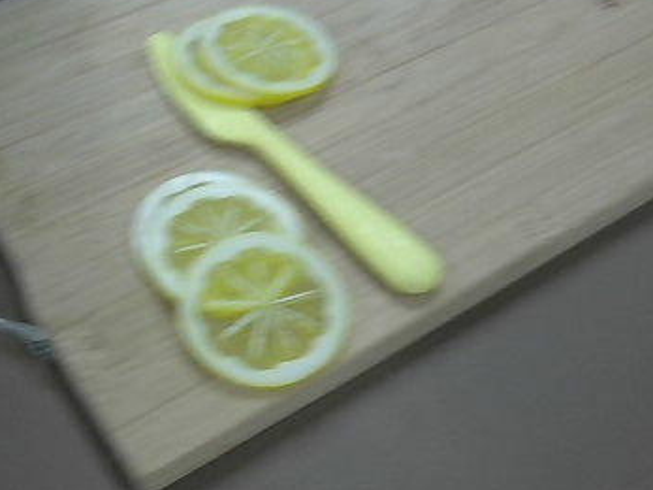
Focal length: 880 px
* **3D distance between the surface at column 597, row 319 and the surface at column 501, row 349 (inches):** 1.7
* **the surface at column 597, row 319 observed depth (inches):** 13.5
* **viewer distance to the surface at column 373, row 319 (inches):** 12.6
